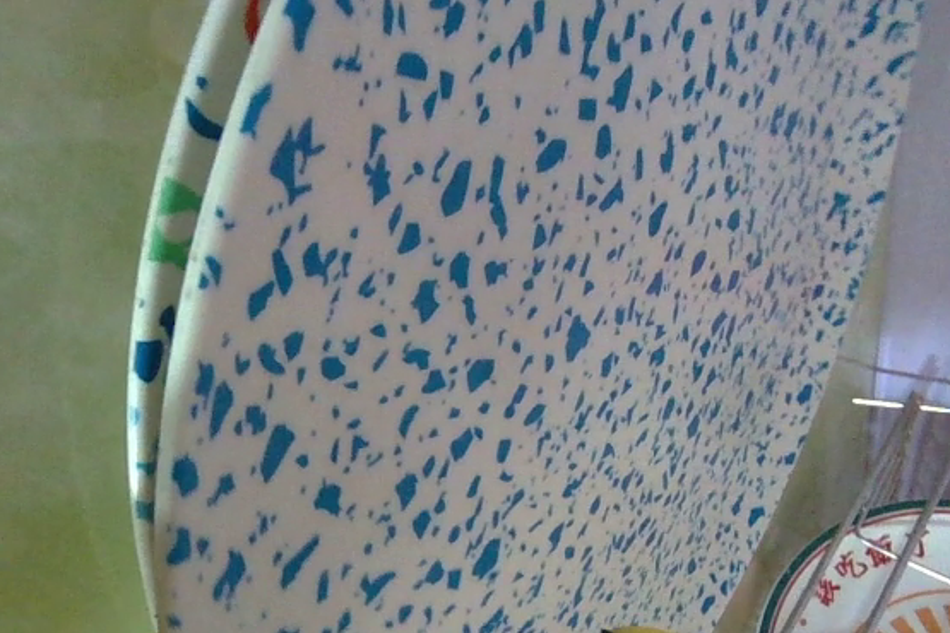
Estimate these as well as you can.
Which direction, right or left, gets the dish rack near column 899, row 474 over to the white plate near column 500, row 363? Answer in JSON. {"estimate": "left"}
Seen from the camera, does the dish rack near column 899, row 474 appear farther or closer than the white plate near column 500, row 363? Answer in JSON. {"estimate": "farther"}
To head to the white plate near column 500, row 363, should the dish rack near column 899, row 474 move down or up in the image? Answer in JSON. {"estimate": "up"}
